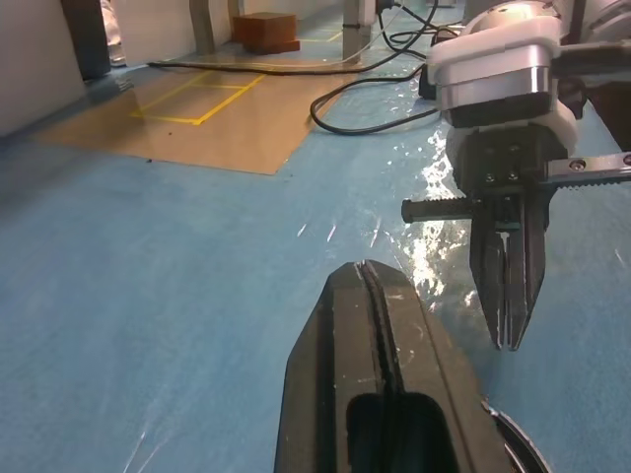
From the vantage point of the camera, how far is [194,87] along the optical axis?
25.32 inches

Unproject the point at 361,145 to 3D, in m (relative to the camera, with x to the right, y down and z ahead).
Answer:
(0.052, -0.110, 0.447)

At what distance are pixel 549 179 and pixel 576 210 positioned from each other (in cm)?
19.6

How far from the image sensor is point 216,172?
0.406 meters

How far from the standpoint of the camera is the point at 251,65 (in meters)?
0.728

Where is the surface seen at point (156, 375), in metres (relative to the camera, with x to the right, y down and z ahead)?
(-0.091, 0.077, 0.219)

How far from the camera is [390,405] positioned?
0.203 ft

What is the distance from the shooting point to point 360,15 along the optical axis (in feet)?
2.190

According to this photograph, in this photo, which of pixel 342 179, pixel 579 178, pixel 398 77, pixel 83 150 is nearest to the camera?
pixel 579 178

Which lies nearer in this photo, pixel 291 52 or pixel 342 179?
pixel 342 179

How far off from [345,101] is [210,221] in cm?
32.2

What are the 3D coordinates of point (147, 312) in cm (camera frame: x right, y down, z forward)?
(-11.2, 4.8, 25.6)

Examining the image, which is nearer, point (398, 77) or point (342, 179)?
point (342, 179)

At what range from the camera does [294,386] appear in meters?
0.065

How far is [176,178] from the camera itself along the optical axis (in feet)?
1.310

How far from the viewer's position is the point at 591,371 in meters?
0.212

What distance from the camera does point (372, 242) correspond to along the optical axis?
308mm

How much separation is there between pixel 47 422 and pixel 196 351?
81 mm

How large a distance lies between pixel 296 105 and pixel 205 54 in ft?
1.275

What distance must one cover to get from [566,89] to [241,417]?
0.235 metres

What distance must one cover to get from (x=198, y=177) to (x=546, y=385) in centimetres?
34.4

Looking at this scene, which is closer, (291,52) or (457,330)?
(457,330)

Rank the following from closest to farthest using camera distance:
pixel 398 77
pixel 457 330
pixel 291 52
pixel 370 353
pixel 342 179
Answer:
pixel 370 353 < pixel 457 330 < pixel 342 179 < pixel 398 77 < pixel 291 52
